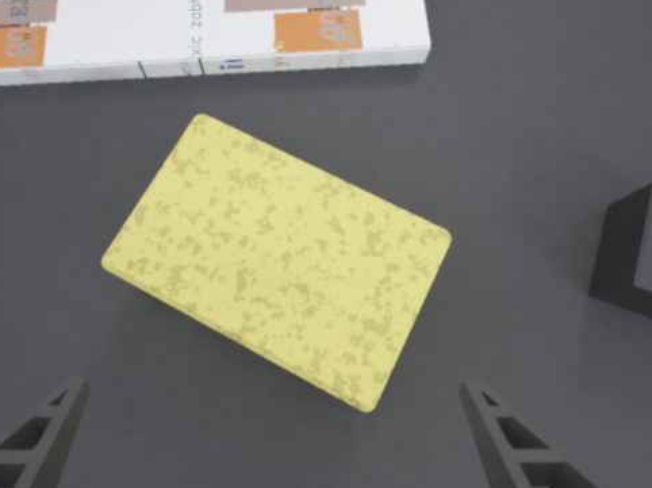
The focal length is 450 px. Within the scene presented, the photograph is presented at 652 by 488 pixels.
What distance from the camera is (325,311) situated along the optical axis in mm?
140

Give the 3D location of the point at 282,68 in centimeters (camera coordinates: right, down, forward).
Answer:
(-2.0, -7.9, 20.3)

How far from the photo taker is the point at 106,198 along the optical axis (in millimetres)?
182

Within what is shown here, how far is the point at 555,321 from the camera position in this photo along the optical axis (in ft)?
0.599

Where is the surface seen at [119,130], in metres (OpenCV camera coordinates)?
(-0.091, -0.050, 0.190)

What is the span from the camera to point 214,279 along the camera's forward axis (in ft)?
0.460

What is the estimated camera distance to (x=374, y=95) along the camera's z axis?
20.4cm

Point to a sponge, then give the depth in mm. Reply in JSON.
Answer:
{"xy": [282, 258], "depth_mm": 144}

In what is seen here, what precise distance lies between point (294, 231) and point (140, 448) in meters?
0.097

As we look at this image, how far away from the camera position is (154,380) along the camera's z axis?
0.164m

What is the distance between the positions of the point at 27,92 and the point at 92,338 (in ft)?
0.382

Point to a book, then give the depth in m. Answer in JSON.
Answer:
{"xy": [164, 0], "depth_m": 0.198}

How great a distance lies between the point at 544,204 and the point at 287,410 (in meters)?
0.133

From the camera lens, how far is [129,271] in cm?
13.9

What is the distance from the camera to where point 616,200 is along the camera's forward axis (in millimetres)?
198
